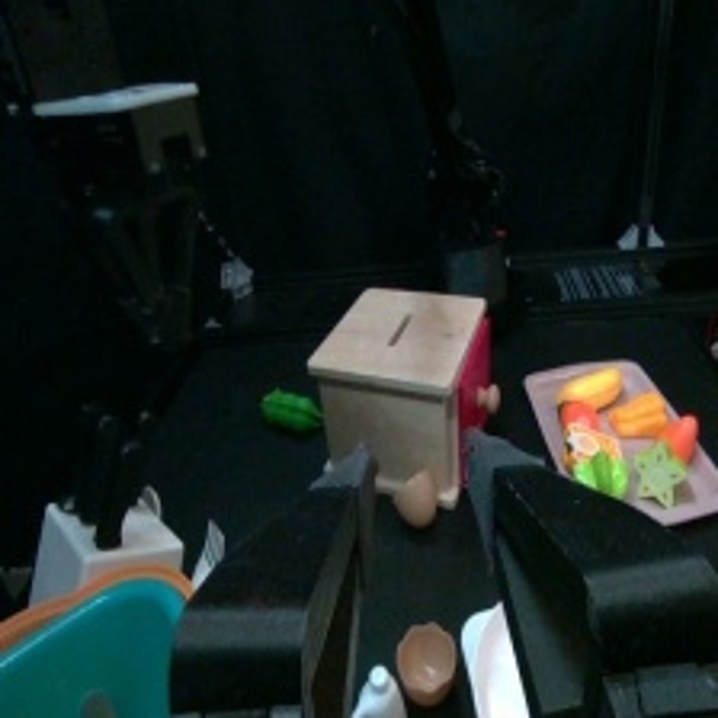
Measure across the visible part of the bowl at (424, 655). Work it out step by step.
Physical size ≈ 4.0 cm
Edges: (399, 665), (453, 665)
Size in the image = 453 - 399 = 54 px
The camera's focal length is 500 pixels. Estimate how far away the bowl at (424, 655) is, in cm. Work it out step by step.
Depth = focal length × physical size / size in the image = 500 × 4.0 / 54 = 37.0 cm
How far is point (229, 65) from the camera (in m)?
0.824
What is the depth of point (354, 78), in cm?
83.0
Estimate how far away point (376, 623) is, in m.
0.419
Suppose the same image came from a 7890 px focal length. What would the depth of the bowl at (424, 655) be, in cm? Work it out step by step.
Depth = focal length × physical size / size in the image = 7890 × 4.0 / 54 = 584.4 cm
